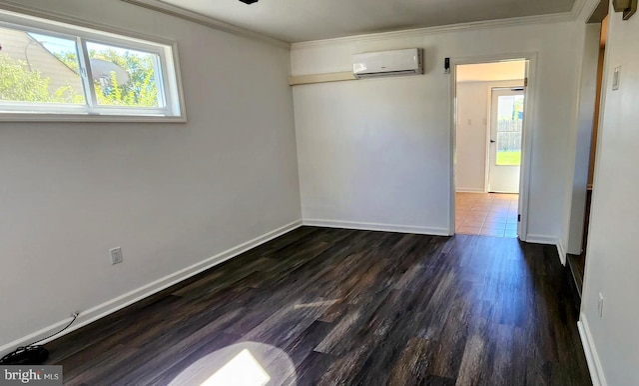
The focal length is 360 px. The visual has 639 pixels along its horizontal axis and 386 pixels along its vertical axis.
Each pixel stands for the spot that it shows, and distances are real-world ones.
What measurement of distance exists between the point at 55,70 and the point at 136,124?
595 mm

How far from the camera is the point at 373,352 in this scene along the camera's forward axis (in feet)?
6.81

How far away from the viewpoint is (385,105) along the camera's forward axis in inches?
164

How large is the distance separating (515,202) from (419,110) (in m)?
2.88

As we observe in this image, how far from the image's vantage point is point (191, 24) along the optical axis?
3.15 metres

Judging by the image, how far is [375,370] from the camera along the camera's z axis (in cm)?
192

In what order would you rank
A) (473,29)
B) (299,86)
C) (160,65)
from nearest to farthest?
(160,65) < (473,29) < (299,86)

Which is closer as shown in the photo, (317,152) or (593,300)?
(593,300)

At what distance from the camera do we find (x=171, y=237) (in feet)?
10.2

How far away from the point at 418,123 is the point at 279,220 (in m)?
2.04

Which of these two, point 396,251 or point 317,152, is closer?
point 396,251

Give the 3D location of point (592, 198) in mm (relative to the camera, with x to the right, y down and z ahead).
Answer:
(1572, 32, 2047)

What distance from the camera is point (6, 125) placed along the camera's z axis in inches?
81.7

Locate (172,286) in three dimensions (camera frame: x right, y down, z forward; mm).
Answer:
(-1281, 812, 3092)

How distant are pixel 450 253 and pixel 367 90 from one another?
2.07 m

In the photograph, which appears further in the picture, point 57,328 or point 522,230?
point 522,230

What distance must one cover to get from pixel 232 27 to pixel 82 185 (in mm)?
2039

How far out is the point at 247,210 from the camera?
3.92 m

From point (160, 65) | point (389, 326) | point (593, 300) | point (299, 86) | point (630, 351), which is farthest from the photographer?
point (299, 86)

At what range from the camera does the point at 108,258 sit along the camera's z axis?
2.64 metres

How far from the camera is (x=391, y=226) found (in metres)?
4.45

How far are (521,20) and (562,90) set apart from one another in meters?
0.79

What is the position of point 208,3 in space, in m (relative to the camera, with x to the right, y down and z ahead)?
(-0.89, -1.51, 2.85)
